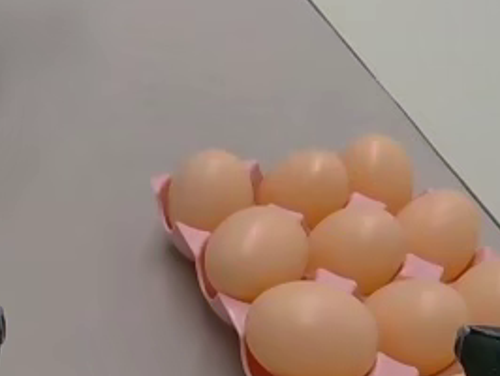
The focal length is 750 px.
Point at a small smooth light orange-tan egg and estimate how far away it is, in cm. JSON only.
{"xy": [311, 333], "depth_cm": 25.9}
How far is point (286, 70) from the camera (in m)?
0.481
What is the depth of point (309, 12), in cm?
55.1
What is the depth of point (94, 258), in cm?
33.2
